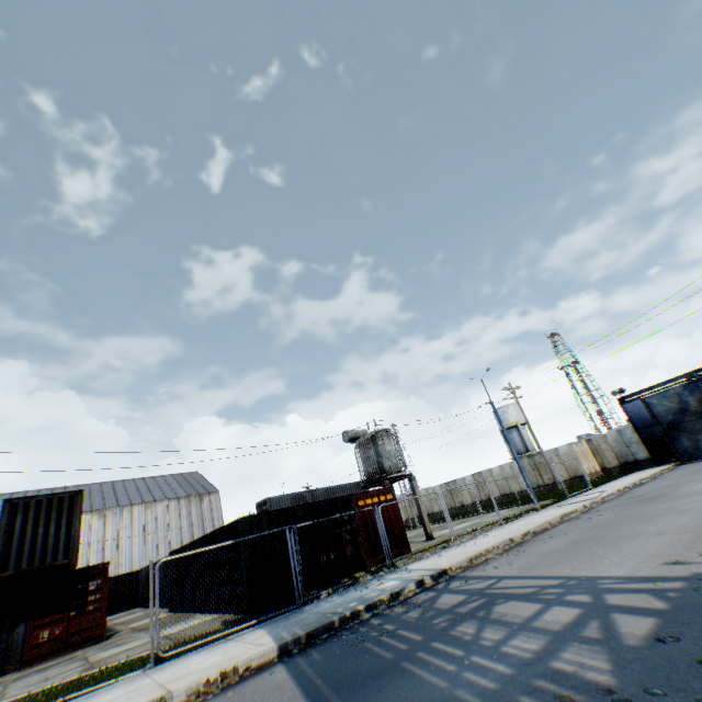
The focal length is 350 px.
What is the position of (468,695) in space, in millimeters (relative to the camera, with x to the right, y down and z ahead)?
(1289, 3772, 3838)

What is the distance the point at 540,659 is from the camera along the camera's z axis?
4184 millimetres

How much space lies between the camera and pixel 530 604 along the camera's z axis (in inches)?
239

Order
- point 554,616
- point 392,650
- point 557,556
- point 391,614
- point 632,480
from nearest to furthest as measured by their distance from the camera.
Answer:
1. point 554,616
2. point 392,650
3. point 391,614
4. point 557,556
5. point 632,480

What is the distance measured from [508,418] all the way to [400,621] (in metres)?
53.0

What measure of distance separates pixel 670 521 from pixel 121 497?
59.9 metres

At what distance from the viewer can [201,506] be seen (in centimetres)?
5169

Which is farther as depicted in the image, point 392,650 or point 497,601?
point 497,601

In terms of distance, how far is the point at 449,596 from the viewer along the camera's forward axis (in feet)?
26.3

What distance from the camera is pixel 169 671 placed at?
727cm

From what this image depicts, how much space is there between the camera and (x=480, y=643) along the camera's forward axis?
508cm

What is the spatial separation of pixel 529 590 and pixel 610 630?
270 cm

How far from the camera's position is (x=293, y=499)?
3434 cm

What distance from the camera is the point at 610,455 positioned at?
105 feet

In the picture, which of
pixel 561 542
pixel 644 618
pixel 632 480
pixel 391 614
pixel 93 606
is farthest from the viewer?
pixel 632 480

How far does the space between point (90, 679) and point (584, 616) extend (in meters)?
10.6

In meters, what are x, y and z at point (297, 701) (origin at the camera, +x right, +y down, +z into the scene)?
(-0.73, 4.82, 4.83)

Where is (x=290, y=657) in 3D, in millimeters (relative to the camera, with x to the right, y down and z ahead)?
(-1175, 5920, 6777)

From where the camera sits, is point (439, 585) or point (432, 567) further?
point (432, 567)

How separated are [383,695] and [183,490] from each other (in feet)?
192

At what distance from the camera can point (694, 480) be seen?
15.9 metres

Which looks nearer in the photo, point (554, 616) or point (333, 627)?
point (554, 616)

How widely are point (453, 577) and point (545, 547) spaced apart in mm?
2989
